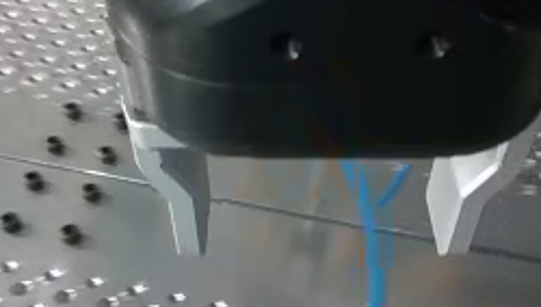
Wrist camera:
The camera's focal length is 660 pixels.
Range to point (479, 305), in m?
About 0.329 m.
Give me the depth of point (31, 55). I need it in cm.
43.3 cm.
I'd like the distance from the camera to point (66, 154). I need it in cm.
About 37.0 cm from the camera.
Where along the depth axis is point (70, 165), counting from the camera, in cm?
About 36.4 cm from the camera.
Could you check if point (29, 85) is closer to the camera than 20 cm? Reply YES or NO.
NO.
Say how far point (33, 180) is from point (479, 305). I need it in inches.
Roughly 9.4 in.
